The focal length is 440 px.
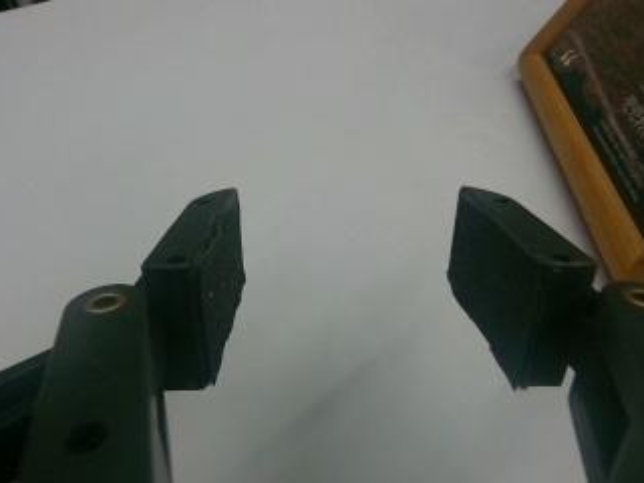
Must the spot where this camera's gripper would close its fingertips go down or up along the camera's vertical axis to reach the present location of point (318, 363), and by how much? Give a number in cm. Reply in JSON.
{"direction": "down", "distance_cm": 4.6}

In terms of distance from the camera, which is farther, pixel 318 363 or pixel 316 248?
pixel 316 248

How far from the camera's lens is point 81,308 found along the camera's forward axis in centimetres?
7.1

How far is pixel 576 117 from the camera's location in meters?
0.213

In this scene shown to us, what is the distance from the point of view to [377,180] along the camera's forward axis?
0.211 m

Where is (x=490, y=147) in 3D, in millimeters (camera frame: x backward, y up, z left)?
(-227, 49, -87)

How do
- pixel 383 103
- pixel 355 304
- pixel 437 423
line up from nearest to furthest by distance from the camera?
1. pixel 437 423
2. pixel 355 304
3. pixel 383 103

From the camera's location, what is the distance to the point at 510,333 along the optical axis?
0.282 feet

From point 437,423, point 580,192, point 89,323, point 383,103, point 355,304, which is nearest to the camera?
point 89,323

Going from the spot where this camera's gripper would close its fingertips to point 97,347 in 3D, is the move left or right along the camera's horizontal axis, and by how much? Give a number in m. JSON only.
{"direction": "left", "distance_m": 0.037}

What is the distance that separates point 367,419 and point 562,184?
15.0 cm

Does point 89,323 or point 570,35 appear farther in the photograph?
point 570,35

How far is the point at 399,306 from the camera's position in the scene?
6.47 inches

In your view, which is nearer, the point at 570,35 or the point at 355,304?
the point at 355,304

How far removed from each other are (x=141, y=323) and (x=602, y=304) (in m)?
0.075

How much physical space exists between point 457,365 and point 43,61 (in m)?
0.308

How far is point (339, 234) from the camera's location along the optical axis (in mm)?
187

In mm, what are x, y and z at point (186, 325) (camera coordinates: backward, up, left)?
(-78, -15, 24)

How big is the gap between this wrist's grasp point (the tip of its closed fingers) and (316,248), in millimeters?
75

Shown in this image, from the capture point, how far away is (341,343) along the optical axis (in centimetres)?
15.4

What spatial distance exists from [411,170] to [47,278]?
166mm

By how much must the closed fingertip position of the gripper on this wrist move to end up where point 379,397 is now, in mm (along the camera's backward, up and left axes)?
(-34, -55, -14)

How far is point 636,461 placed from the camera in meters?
0.055

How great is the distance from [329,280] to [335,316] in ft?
0.054

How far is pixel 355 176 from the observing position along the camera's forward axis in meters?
0.212

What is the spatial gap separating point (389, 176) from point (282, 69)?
0.116m

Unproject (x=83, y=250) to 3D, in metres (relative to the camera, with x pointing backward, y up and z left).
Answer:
(-0.180, -0.004, 0.099)
